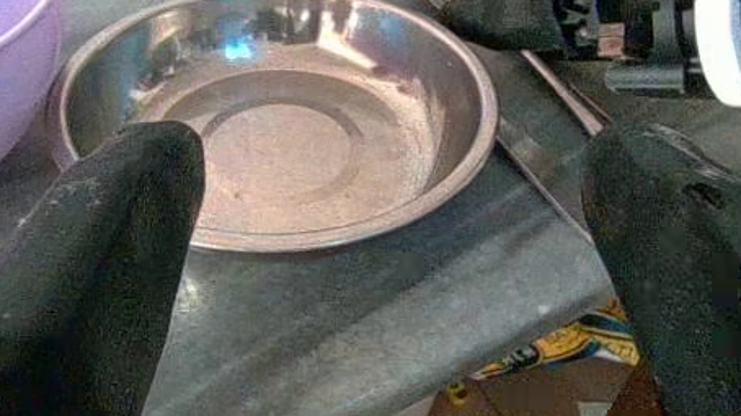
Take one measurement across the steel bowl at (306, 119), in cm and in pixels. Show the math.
Physical span ≈ 13.8 cm
Edge pixels: (48, 119), (496, 119)
Span in the image = 496 − 48 = 448 px
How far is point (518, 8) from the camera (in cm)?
25.1
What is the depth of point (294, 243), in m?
0.165
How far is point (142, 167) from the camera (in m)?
0.080
